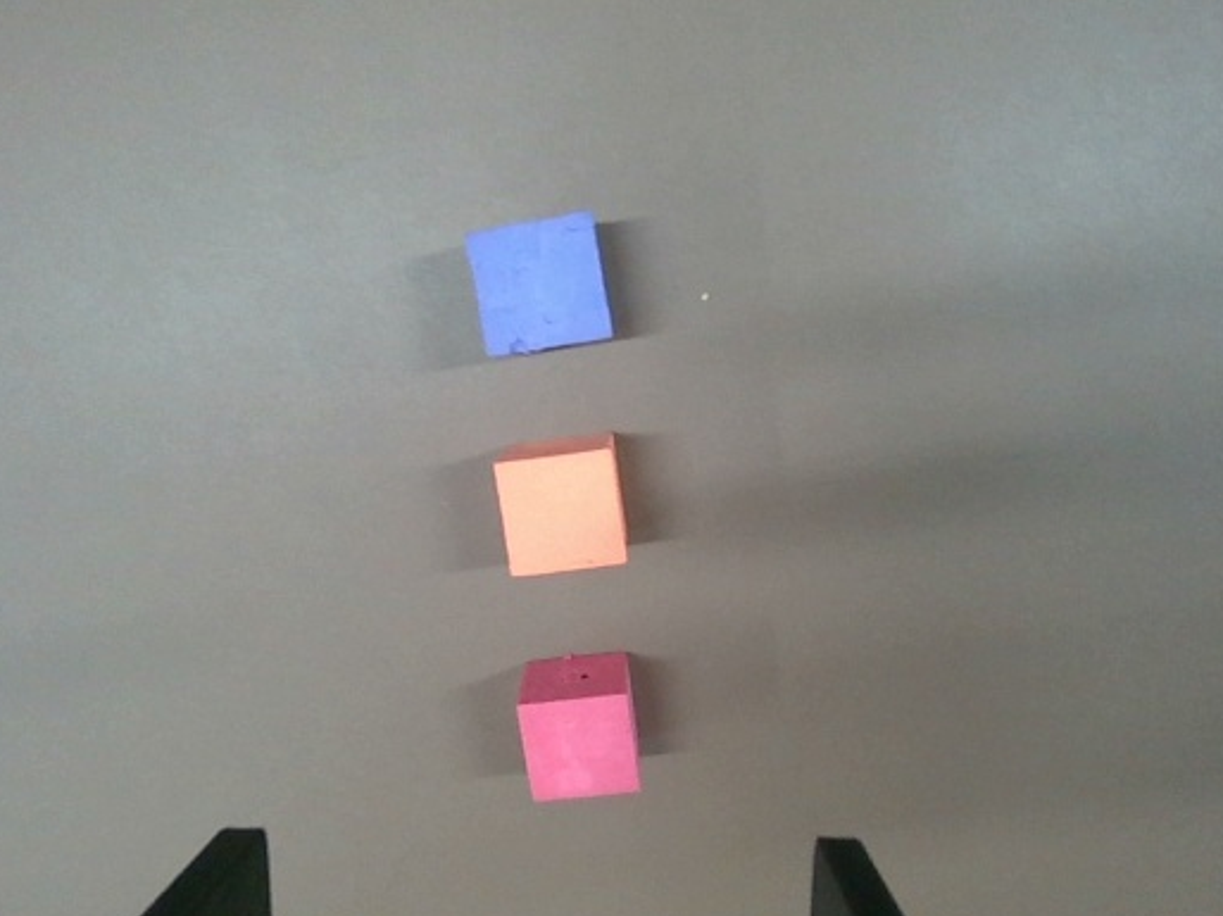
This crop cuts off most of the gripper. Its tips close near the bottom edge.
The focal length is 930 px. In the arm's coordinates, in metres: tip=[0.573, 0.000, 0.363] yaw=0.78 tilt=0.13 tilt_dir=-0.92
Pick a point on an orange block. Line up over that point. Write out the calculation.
Orange block: pixel (562, 510)
Spot straight below the gripper: (588, 533)
Offset right in the picture ≈ -0.013 m
Offset up in the picture ≈ 0.013 m
Picture right, in the arm's axes = (cos(yaw), sin(yaw)) = (cos(0.78), sin(0.78)) = (0.711, 0.703)
Picture up, in the arm's axes = (-sin(yaw), cos(yaw)) = (-0.703, 0.711)
Move = offset right × picture right + offset up × picture up = -0.013 × (0.711, 0.703) + 0.013 × (-0.703, 0.711) = (-0.018, 0.000) m
Target = tip + move = (0.573, 0.000) + (-0.018, 0.000) = (0.555, 0.000) m
Distance to move = √((-0.018)² + 0.000²) = 0.018 m
Lined up to begin with (within 0.02 m)? 0.018 < 0.02, so yes
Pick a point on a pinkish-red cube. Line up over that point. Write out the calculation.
Pinkish-red cube: pixel (576, 726)
Spot straight below the gripper: (588, 533)
Offset right in the picture ≈ -0.009 m
Offset up in the picture ≈ -0.109 m
Picture right, in the arm's axes = (cos(yaw), sin(yaw)) = (cos(0.78), sin(0.78)) = (0.711, 0.703)
Picture up, in the arm's axes = (-sin(yaw), cos(yaw)) = (-0.703, 0.711)
Move = offset right × picture right + offset up × picture up = -0.009 × (0.711, 0.703) + (-0.109) × (-0.703, 0.711) = (0.070, -0.084) m
Target = tip + move = (0.573, 0.000) + (0.070, -0.084) = (0.643, -0.084) m
Distance to move = √(0.070² + (-0.084)²) = 0.109 m
Lined up to begin with (within 0.02 m)? 0.109 ≥ 0.02, so no
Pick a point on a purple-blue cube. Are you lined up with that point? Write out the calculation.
Purple-blue cube: pixel (536, 284)
Spot straight below the gripper: (588, 533)
Offset right in the picture ≈ -0.022 m
Offset up in the picture ≈ 0.122 m
Picture right, in the arm's axes = (cos(yaw), sin(yaw)) = (cos(0.78), sin(0.78)) = (0.711, 0.703)
Picture up, in the arm's axes = (-sin(yaw), cos(yaw)) = (-0.703, 0.711)
Move = offset right × picture right + offset up × picture up = -0.022 × (0.711, 0.703) + 0.122 × (-0.703, 0.711) = (-0.101, 0.071) m
Target = tip + move = (0.573, 0.000) + (-0.101, 0.071) = (0.472, 0.071) m
Distance to move = √((-0.101)² + 0.071²) = 0.123 m
Lined up (within 0.02 m)? 0.123 ≥ 0.02, so no
